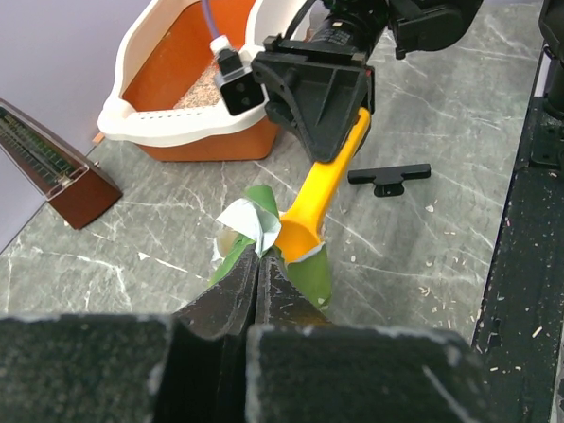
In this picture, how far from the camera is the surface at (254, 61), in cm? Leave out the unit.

31.4

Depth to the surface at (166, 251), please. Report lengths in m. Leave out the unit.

0.513

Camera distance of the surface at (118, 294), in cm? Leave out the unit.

49.4

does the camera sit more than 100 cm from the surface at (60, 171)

No.

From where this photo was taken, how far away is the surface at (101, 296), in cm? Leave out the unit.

50.1

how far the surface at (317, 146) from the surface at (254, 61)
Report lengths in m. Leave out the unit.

0.103

